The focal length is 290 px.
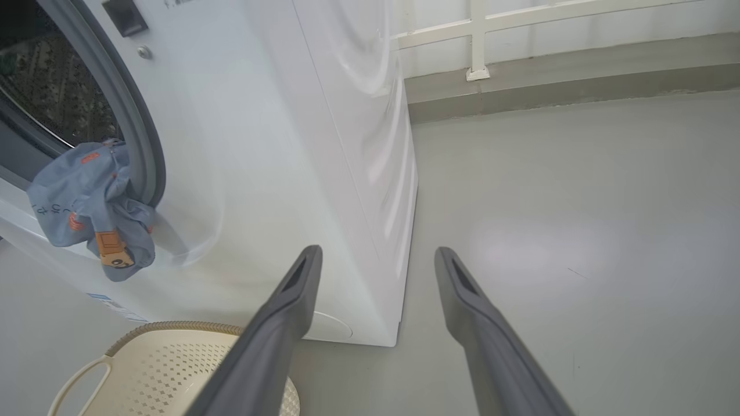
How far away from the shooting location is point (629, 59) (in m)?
0.762

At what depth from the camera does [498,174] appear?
2.135ft

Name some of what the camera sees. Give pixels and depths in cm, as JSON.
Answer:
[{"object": "washing machine", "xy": [259, 144], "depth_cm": 19.3}, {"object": "basket", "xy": [172, 327], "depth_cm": 39.1}]

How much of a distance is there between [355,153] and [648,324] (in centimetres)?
44.3

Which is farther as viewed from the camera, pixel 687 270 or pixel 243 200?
pixel 687 270

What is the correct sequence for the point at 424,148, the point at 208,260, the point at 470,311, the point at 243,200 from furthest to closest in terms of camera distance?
1. the point at 424,148
2. the point at 208,260
3. the point at 243,200
4. the point at 470,311

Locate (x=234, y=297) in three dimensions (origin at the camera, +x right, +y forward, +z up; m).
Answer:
(-0.179, 0.379, -0.119)

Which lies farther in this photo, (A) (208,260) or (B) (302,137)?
(A) (208,260)

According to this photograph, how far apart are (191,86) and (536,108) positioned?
35.04 inches

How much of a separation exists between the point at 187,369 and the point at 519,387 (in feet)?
1.819

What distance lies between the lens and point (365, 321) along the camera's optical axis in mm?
360

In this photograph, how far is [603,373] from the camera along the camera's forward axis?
33.7cm

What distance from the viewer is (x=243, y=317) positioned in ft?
1.389

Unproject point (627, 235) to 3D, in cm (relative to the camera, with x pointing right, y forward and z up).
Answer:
(43.2, 46.4, -4.6)

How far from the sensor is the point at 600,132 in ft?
2.196

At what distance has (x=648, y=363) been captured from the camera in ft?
1.082

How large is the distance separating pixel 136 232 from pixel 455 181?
23.35 inches

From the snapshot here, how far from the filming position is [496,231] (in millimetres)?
538
